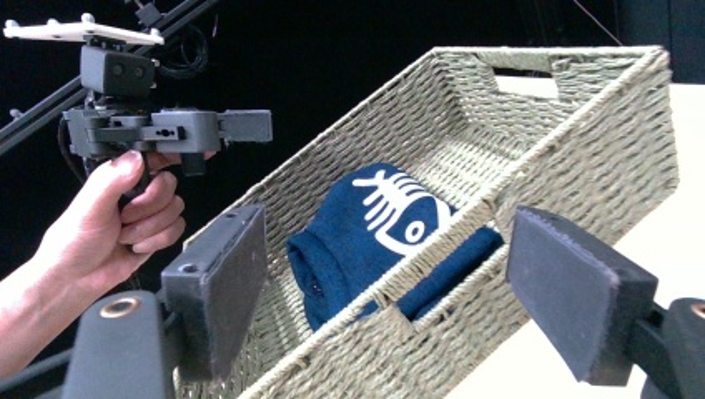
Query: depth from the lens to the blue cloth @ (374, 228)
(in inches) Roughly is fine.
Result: 14 inches
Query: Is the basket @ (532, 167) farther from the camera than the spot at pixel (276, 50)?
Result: no
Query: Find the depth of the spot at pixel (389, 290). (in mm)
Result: 206 millimetres
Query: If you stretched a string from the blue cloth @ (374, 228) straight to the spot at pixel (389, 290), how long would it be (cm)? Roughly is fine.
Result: 15 centimetres
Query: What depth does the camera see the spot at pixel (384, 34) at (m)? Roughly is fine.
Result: 1.08 metres
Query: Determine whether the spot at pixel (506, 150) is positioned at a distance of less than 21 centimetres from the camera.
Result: no
